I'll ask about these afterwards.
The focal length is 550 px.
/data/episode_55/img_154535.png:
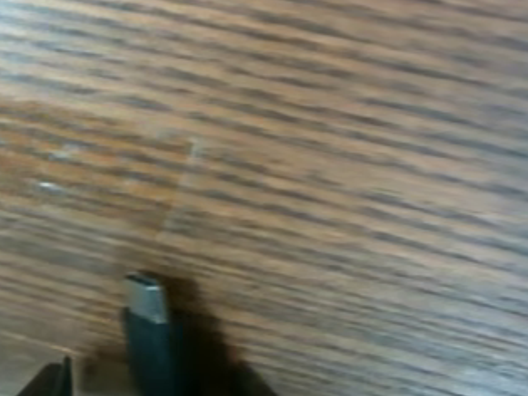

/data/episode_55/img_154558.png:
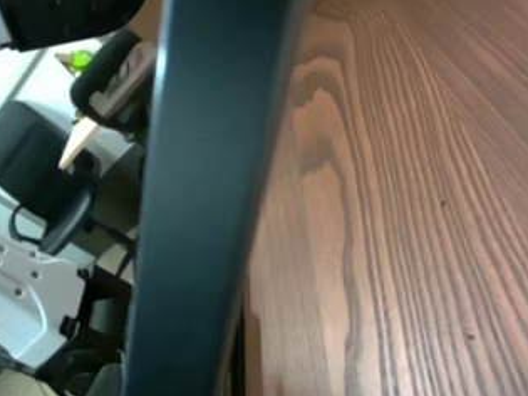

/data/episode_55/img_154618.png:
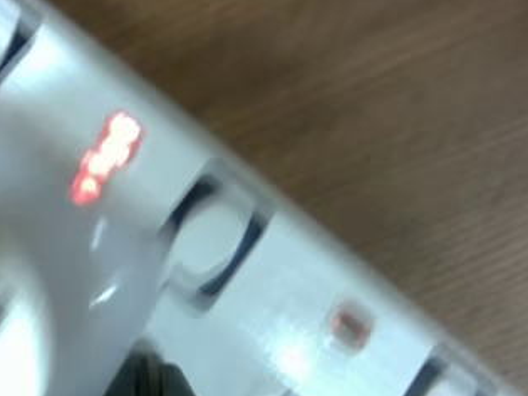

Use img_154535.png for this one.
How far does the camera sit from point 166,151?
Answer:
Point 166,151 sits about 8.2cm away.
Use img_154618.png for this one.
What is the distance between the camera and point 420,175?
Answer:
The camera is 12.7cm from point 420,175.
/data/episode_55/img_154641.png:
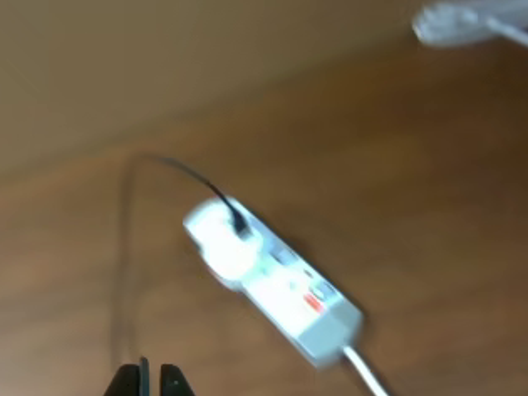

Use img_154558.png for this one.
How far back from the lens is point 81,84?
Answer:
I'd estimate 166.8cm.
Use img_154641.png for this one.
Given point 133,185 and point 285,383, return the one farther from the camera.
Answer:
Point 133,185 lies farther out.
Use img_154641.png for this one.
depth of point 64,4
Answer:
It's roughly 55.7cm from the lens.
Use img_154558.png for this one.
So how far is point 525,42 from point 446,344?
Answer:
It's about 23.3cm.
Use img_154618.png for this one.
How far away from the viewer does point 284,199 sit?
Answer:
That's 12.4cm.
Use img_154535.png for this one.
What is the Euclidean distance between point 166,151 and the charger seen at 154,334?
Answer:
Straight line: 2.9cm.
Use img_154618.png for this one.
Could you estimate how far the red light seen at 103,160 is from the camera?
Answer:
Looks like 9.6cm.
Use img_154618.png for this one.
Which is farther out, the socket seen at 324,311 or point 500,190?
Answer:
That's point 500,190.
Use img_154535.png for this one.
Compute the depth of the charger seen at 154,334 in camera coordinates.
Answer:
Approximately 8.6cm.
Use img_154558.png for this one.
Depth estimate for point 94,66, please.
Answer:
Estimated at 162.8cm.
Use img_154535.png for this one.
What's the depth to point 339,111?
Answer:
The depth is 8.1cm.
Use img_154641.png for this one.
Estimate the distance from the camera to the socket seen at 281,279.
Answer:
Somewhere near 55.5cm.
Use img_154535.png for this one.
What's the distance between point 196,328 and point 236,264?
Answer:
Looks like 1.4cm.
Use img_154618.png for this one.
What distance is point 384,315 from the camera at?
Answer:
Depth: 11.0cm.
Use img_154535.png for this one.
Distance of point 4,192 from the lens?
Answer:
I'd estimate 8.3cm.
